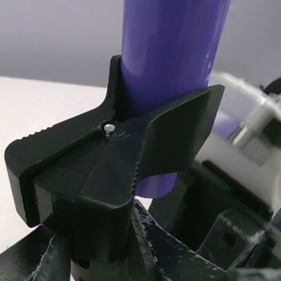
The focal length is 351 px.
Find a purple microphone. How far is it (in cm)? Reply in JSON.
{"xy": [172, 40], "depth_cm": 10.9}
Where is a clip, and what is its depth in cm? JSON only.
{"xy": [108, 162], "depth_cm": 10.4}
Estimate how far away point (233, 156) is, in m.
0.187
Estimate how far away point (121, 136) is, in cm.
11.2
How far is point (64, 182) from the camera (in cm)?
10.2
